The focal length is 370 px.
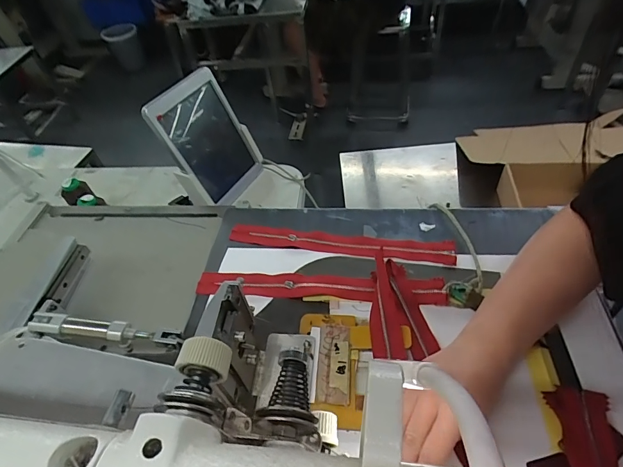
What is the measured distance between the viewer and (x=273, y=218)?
0.533 metres

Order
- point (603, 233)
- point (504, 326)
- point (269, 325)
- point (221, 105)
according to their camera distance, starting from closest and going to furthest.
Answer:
point (504, 326) < point (269, 325) < point (221, 105) < point (603, 233)

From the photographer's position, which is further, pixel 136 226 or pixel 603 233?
pixel 603 233

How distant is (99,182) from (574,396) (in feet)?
2.997

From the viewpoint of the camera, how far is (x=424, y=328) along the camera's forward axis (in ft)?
1.291

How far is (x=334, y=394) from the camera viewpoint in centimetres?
35.7

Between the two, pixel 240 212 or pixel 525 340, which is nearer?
pixel 525 340

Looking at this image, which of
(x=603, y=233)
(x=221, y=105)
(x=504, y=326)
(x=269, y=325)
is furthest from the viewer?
(x=603, y=233)

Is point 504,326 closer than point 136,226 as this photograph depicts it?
Yes

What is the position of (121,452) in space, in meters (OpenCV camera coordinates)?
(-0.056, 0.065, 0.110)

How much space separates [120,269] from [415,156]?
816 mm

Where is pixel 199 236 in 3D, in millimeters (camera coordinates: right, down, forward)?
(-163, 4, 541)

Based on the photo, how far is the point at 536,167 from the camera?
82.1cm

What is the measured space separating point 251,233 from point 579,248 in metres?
0.378

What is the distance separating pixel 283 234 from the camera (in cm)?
50.5

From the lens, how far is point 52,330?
318mm

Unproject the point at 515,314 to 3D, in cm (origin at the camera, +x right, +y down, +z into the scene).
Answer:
(19.5, 7.8, 35.6)

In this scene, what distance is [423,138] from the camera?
91.65 inches

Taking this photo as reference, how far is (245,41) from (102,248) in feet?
6.045

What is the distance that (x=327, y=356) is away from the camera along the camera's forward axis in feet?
1.259

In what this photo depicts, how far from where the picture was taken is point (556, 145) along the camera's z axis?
39.55 inches

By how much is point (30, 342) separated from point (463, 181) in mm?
843

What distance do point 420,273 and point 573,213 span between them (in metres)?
0.168
